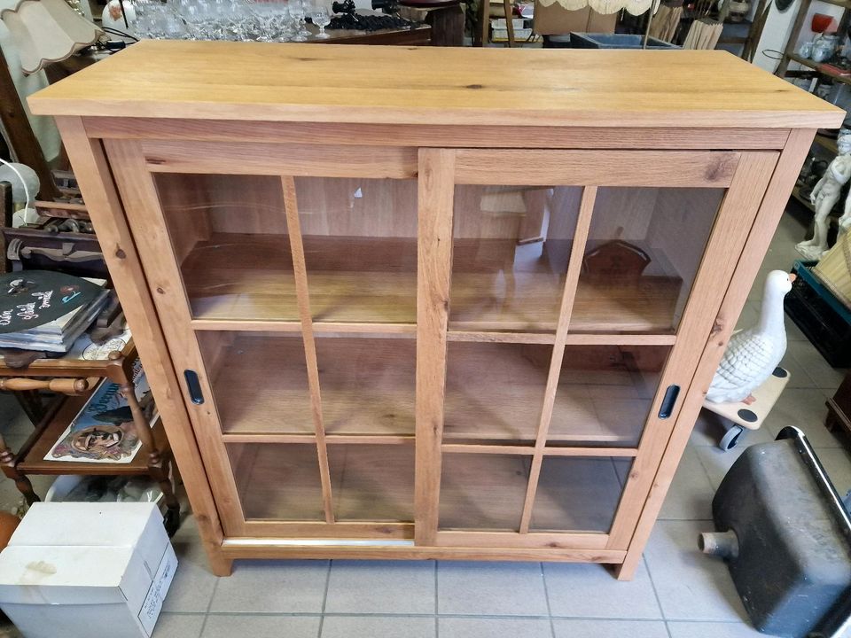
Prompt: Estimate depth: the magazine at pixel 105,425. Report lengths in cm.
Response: 150.3 cm

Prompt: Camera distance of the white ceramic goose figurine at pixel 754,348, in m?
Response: 1.641 m

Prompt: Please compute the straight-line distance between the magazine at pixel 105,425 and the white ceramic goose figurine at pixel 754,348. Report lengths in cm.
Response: 145.1 cm

